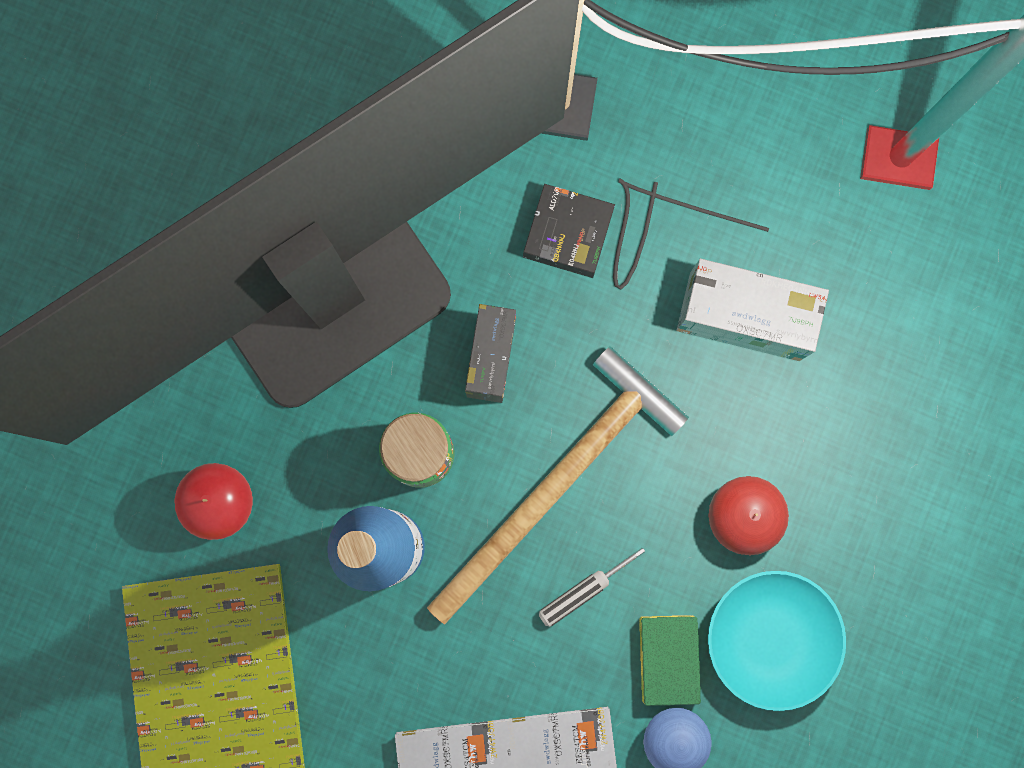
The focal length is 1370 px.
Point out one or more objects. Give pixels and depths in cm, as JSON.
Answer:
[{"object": "box", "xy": [752, 310], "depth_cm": 136.8}]

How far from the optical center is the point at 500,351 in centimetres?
137.2

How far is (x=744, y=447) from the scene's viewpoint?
1.428 m

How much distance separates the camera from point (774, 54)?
1.476m

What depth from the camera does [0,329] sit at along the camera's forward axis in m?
1.440

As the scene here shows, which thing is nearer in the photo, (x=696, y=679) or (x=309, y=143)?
(x=309, y=143)

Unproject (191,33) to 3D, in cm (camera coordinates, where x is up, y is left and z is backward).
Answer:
(37.7, 34.4, -147.7)

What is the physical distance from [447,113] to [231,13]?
466mm

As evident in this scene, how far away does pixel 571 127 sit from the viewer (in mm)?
1451

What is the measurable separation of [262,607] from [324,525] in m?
0.103

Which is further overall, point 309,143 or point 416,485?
point 416,485

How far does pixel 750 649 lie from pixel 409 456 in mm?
405

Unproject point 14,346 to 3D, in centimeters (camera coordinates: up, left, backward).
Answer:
(2.7, 36.1, -99.6)

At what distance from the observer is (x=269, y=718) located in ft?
4.541

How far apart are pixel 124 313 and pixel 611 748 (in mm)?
654

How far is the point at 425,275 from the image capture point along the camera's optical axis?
1438 mm

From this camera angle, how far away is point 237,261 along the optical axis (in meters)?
1.140
